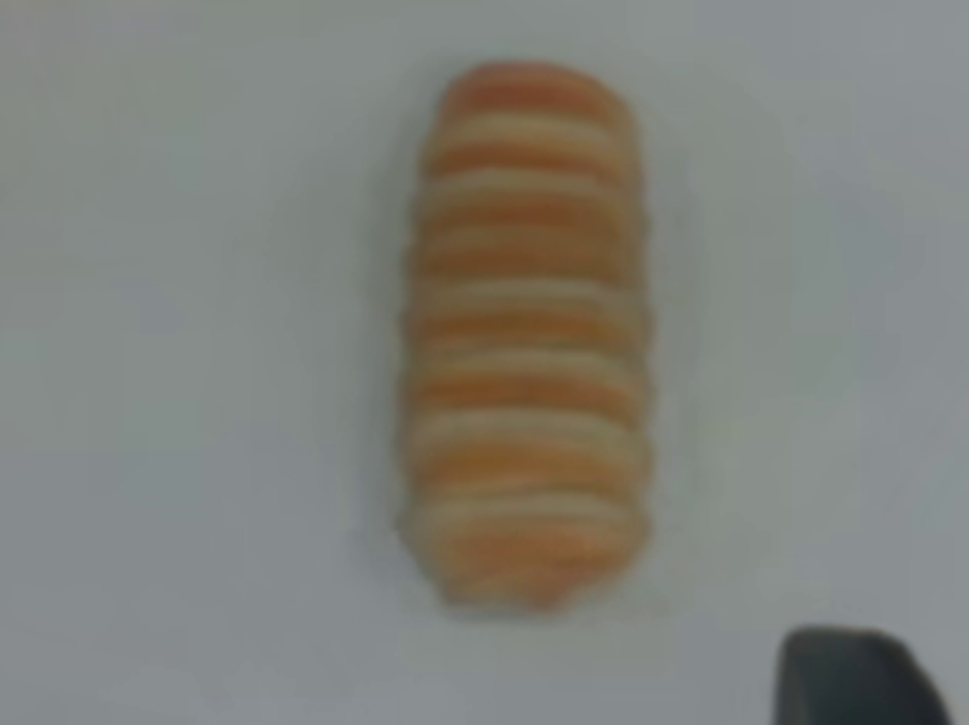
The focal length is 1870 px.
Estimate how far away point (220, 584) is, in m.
0.47
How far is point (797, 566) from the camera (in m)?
0.48
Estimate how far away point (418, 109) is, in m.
0.53
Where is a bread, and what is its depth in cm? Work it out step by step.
Position in the image: (529, 331)
Edges: (526, 63), (526, 609)
Apparent size = 609 - 63 = 546 px
True size ≈ 14.4 cm
Depth = focal length · true size / apparent size = 1870 · 14.4 / 546 = 49.3 cm
